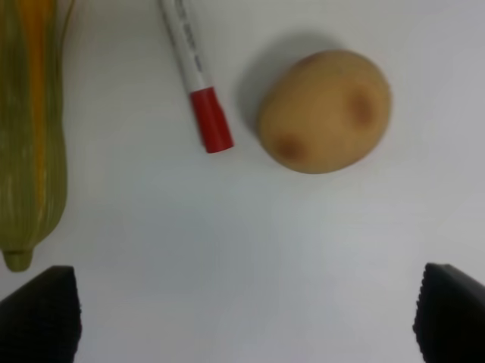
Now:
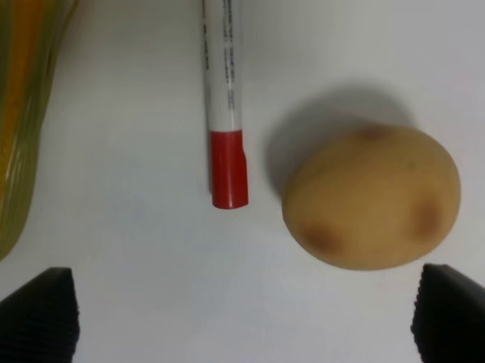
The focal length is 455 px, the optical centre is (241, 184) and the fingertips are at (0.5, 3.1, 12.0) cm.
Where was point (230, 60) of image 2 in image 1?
[189, 34]
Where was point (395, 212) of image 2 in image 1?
[336, 109]
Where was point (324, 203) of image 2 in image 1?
[284, 117]
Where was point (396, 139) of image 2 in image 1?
[325, 58]
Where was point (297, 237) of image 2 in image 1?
[274, 154]
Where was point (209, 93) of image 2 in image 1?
[181, 63]
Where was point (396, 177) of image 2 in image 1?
[330, 83]
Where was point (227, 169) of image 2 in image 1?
[210, 118]
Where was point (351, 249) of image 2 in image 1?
[314, 151]
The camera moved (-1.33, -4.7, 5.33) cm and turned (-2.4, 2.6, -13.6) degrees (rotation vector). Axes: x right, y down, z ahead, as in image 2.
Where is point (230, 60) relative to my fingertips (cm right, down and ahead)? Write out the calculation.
In image 1: (189, 34)
Lens distortion: small
Corrected for the turn = (189, 34) rotated by (2.4, -2.6, 13.6) degrees = (207, 1)
Shift in y = 1 - 60 = -59 px
Pixels from centre = 1 - 184 = -183 px
Depth = (focal length * move down - pixels from centre * move ahead) / shift = (455 * (-4.7) - (-183) * 5.33) / (-59) = (-2138.5 - (-975.39)) / (-59) = -1163.11 / (-59) = 19.7 cm
Right of the camera = (x - centre x) * depth / focal length = (230 - 241) * 19.7 / 455 = -0.5 cm
Down from the camera = (y - centre y) * depth / focal length = (60 - 184) * 19.7 / 455 = -5.4 cm
Offset = (right, down, depth) - fingertips = (-0.5, -5.4, 19.7) - (0.5, 3.1, 12.0) = (-1.0, -8.5, 7.7) cm
Between the fingers? no
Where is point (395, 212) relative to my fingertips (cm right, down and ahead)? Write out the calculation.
In image 1: (336, 109)
Lens distortion: small
Corrected for the turn = (336, 109) rotated by (2.4, -2.6, 13.6) degrees = (333, 112)
Shift in y = 112 - 212 = -100 px
Pixels from centre = 112 - 184 = -72 px
Depth = (focal length * move down - pixels from centre * move ahead) / shift = (455 * (-4.7) - (-72) * 5.33) / (-100) = (-2138.5 - (-383.76)) / (-100) = -1754.74 / (-100) = 17.5 cm
Right of the camera = (x - centre x) * depth / focal length = (395 - 241) * 17.5 / 455 = 5.9 cm
Down from the camera = (y - centre y) * depth / focal length = (212 - 184) * 17.5 / 455 = 1.1 cm
Offset = (right, down, depth) - fingertips = (5.9, 1.1, 17.5) - (0.5, 3.1, 12.0) = (5.4, -2.0, 5.5) cm
Between the fingers? no
